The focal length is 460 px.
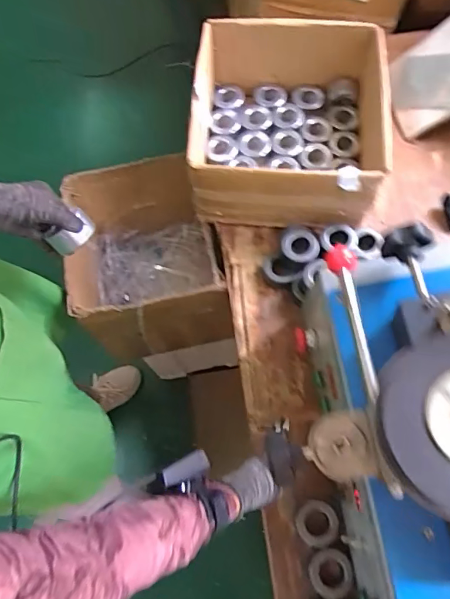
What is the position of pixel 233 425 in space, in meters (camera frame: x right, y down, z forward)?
(0.024, 0.367, 1.321)

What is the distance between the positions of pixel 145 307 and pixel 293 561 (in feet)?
1.55

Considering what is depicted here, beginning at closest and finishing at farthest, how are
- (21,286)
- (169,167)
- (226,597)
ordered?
(21,286) < (169,167) < (226,597)

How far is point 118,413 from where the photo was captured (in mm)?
1329

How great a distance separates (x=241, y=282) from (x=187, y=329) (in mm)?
221

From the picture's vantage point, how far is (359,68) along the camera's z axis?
0.84 m

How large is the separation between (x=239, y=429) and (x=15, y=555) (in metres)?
1.04

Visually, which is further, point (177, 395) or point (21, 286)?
point (177, 395)

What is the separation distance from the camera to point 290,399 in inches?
29.19

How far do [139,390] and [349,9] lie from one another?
109.0cm

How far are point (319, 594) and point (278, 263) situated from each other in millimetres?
499

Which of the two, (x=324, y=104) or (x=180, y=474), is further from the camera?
(x=324, y=104)

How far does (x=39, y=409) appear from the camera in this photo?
629 mm

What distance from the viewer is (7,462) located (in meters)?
0.56

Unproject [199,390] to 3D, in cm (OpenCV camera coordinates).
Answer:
(-7.6, 27.5, 137.3)

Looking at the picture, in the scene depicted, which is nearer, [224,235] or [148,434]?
[224,235]

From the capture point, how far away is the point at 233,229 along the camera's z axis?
0.87 m

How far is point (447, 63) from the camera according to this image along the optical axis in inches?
34.45

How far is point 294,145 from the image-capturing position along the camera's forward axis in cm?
88.2

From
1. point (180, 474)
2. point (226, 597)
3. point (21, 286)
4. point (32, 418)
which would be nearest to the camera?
point (180, 474)

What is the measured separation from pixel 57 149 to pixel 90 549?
86.40 inches

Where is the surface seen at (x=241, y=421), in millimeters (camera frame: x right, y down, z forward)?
(48, 356, 1324)

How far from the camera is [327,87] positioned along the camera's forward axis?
901mm
